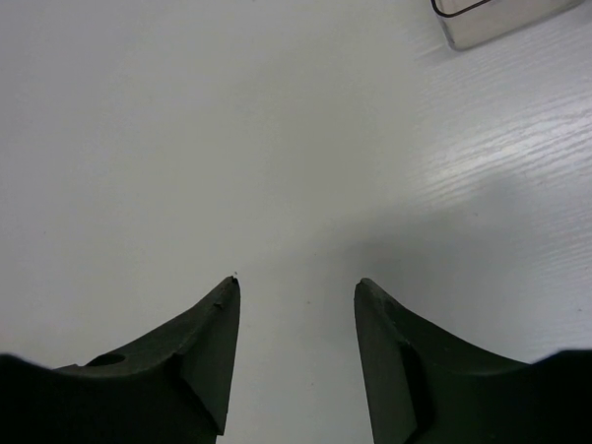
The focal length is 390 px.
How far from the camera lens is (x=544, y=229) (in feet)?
0.756

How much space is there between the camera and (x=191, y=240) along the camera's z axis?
0.355m

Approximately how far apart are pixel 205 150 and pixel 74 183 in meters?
0.182

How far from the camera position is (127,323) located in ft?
1.325

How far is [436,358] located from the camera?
0.071 meters

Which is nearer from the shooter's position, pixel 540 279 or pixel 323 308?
pixel 540 279

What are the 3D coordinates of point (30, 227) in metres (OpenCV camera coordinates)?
(-0.318, 0.007, 0.466)

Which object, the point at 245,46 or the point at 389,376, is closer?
the point at 389,376

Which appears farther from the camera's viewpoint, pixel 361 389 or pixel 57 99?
pixel 57 99

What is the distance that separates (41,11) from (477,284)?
503mm

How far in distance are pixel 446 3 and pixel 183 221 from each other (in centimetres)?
26.7

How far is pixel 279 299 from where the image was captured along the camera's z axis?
318mm

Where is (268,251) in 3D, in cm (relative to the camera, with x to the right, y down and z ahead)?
(-2.3, 2.4, 31.9)

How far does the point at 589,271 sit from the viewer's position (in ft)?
0.728

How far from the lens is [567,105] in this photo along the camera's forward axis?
22.1 centimetres

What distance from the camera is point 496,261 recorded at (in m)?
0.243

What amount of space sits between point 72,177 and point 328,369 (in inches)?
13.24
